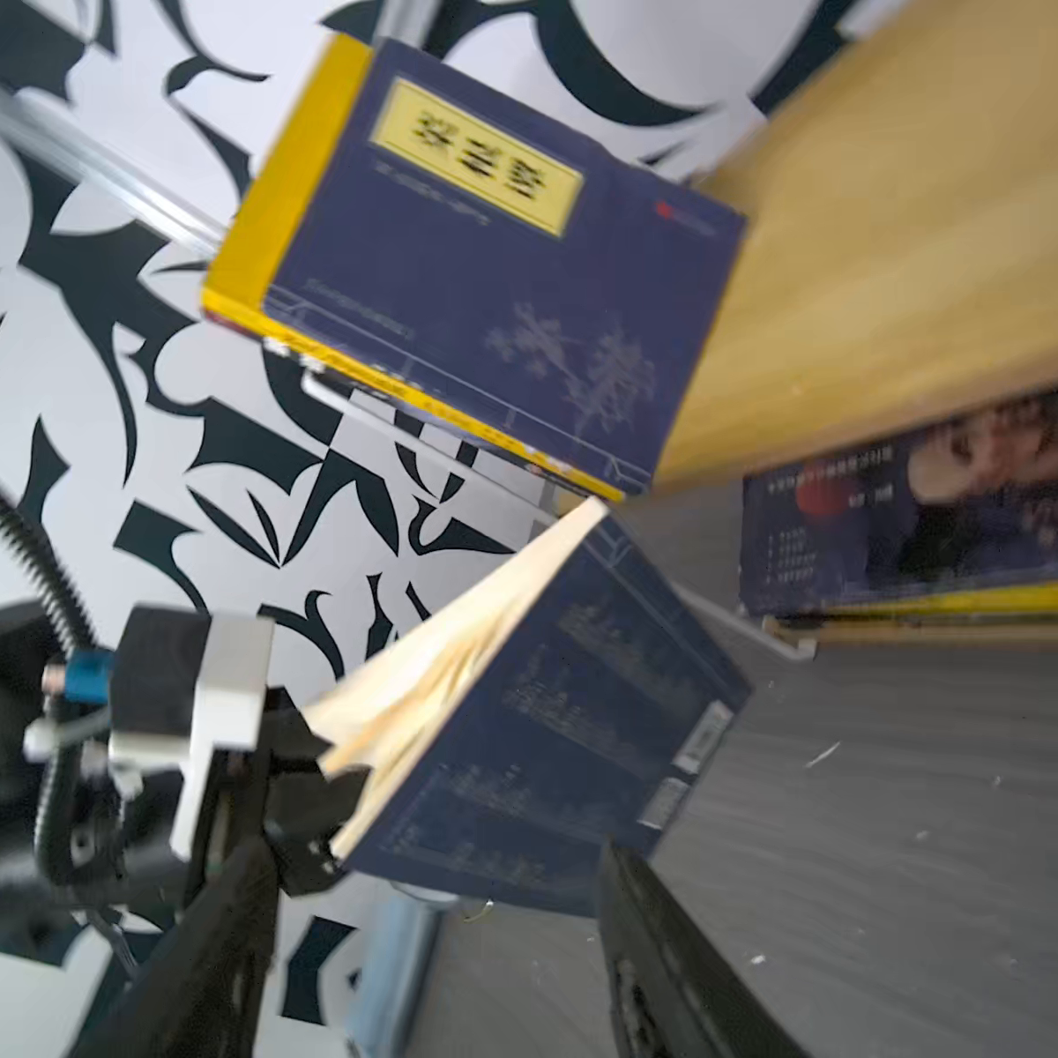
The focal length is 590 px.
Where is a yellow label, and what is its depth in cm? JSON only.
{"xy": [424, 130], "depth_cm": 25.9}
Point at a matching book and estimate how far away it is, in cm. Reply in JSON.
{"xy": [448, 248], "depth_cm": 25.5}
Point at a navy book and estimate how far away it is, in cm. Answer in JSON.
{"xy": [536, 725], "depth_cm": 18.0}
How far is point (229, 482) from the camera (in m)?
0.718
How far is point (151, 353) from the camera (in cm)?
70.3
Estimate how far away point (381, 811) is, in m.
0.174
